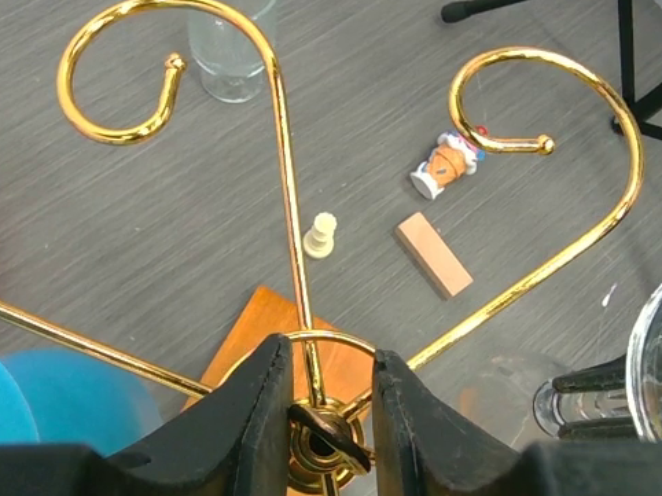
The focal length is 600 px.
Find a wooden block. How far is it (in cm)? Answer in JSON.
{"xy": [434, 254], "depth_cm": 49.8}
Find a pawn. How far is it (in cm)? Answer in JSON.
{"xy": [320, 235], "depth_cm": 47.3}
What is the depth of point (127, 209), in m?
0.479
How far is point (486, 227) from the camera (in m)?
0.529
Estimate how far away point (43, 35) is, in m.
0.506
